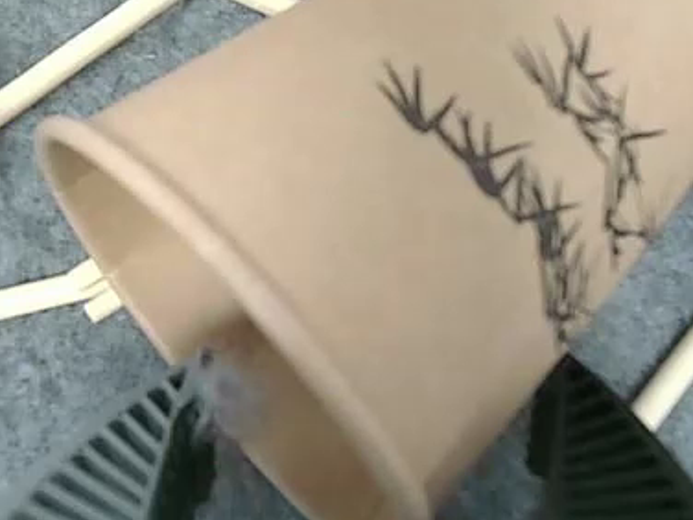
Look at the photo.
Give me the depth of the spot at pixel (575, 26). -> Around 10.2 cm.
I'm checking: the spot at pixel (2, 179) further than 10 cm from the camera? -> Yep
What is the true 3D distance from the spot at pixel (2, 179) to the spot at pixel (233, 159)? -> roughly 9.5 cm
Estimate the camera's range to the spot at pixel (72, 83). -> It's 16.4 cm away.
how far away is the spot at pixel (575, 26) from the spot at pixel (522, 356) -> I'd say 4.0 cm.
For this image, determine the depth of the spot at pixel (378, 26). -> Roughly 9.4 cm from the viewpoint.
